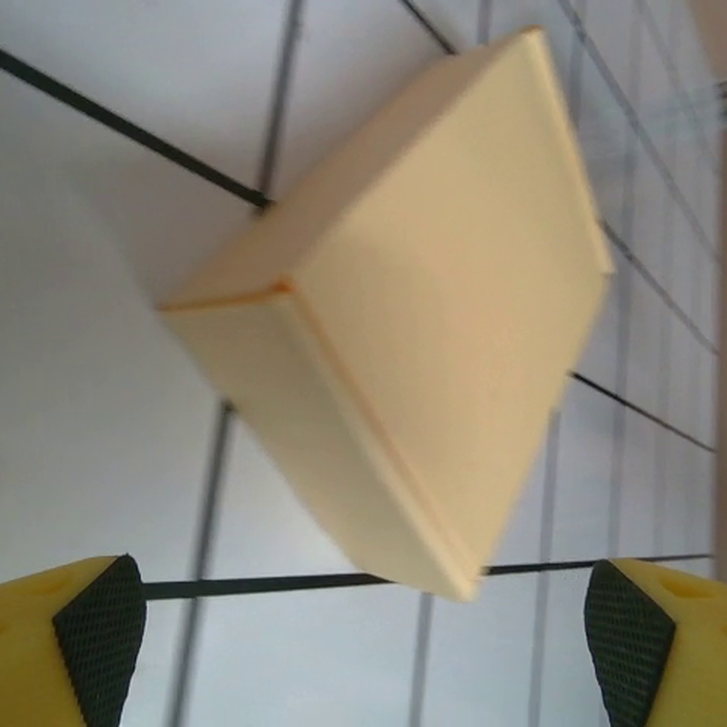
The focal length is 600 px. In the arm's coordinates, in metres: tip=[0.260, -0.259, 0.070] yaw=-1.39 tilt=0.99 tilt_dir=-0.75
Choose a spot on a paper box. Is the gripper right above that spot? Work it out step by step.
Paper box: at (394, 324)
Going straight down, the gripper lands at: (147, 530)
Error right in the picture ~ 0.038 m
Error up in the picture ~ 0.046 m
Picture right, in the arm's axes = (cos(yaw), sin(yaw)) = (cos(-1.39), sin(-1.39)) = (0.180, -0.984)
Picture up, in the arm's axes = (-sin(yaw), cos(yaw)) = (0.984, 0.180)
Move = error right * picture right + error up * picture up = 0.038 * (0.180, -0.984) + 0.046 * (0.984, 0.180) = (0.052, -0.029) m
Goal = tip + move = (0.260, -0.259) + (0.052, -0.029) = (0.312, -0.288) m
Distance to move = sqrt(0.052**2 + (-0.029)**2) = 0.060 m
Lined up (within 0.02 m)? 0.060 >= 0.02, so no
